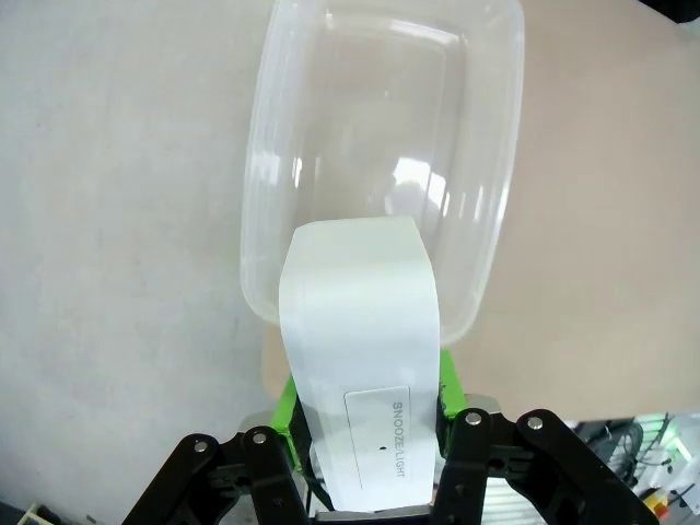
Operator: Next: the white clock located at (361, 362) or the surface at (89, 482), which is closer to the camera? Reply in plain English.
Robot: Pretty sure it's the white clock located at (361, 362).
